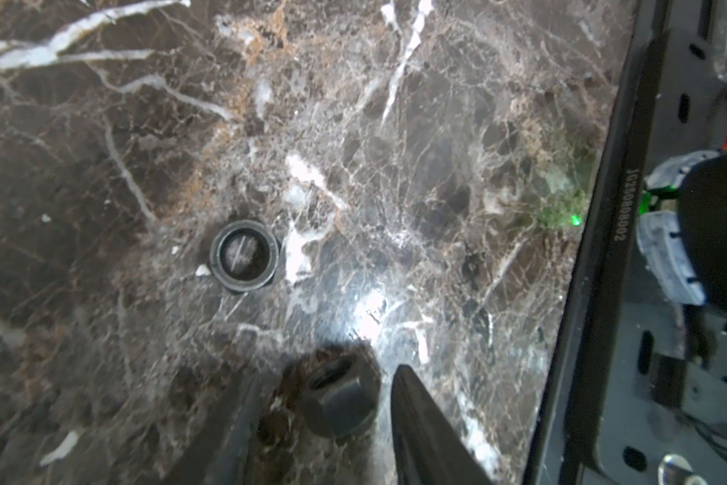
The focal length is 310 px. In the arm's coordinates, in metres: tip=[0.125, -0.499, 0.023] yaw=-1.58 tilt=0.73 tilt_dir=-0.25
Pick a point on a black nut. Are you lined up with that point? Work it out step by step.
Black nut: at (342, 389)
Where the gripper would land if lowered vertically: (324, 382)
Gap right in the picture ≈ 0.002 m
Gap up in the picture ≈ 0.000 m
Picture right, in the arm's axes = (cos(yaw), sin(yaw)) = (cos(-1.58), sin(-1.58)) = (-0.009, -1.000)
Picture up, in the arm's axes = (-sin(yaw), cos(yaw)) = (1.000, -0.009)
Move = gap right · picture right + gap up · picture up = 0.002 · (-0.009, -1.000) + 0.000 · (1.000, -0.009) = (0.000, -0.002) m
Goal = tip + move = (0.125, -0.499) + (0.000, -0.002) = (0.125, -0.501) m
Length of the move = √(0.000² + (-0.002)²) = 0.002 m
Lined up (within 0.02 m)? 0.002 < 0.02, so yes
